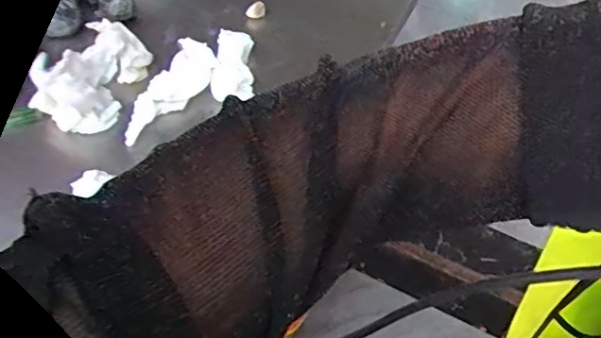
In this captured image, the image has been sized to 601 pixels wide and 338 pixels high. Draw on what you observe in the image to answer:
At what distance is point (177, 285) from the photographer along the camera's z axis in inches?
7.18

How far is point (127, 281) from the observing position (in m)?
0.181

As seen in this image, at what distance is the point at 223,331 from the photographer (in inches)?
7.60

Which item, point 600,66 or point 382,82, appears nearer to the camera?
point 600,66

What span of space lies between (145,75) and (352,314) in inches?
34.94

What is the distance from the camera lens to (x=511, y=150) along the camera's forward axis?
18.3 centimetres

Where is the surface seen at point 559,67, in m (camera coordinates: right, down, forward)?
(0.079, -0.031, 0.177)

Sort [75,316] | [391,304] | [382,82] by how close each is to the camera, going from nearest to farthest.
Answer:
1. [75,316]
2. [382,82]
3. [391,304]

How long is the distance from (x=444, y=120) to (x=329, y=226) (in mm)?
54

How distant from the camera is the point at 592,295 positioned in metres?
0.499

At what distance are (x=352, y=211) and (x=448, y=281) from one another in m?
1.453

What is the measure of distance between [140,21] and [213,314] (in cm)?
80.3

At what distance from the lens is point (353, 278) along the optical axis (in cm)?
145.5

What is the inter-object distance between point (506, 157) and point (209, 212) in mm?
98

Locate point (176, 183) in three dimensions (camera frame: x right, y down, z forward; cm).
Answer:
(-4.3, 0.5, 19.9)

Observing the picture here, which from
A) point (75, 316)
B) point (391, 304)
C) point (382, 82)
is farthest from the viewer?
point (391, 304)

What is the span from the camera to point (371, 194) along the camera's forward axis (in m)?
0.198

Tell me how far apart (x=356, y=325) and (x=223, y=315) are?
1.340 metres

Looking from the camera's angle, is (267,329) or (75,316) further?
(267,329)

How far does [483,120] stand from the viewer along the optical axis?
0.183m

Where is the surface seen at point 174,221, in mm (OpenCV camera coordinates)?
(-42, 18, 195)

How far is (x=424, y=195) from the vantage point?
0.650ft

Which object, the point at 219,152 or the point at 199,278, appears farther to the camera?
the point at 219,152
